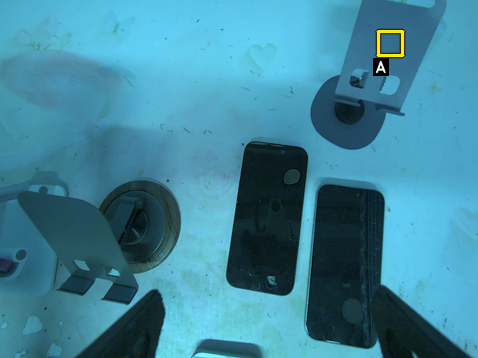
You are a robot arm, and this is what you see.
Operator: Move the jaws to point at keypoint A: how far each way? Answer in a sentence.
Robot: Shift 101 millimeters to the right and 99 millimeters up.
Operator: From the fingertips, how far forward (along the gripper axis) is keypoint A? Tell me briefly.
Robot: Roughly 136 millimeters ahead of the tips.
